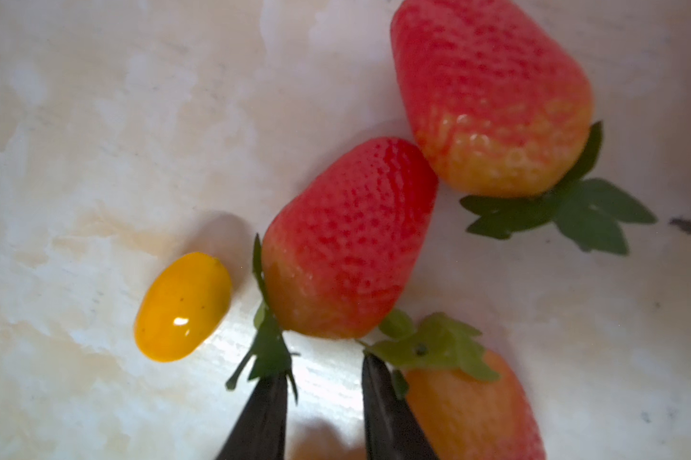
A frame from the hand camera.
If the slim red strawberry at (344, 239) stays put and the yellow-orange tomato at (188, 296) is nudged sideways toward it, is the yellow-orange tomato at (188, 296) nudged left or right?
right
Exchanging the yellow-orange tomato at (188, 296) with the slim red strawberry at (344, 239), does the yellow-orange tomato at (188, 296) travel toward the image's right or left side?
right
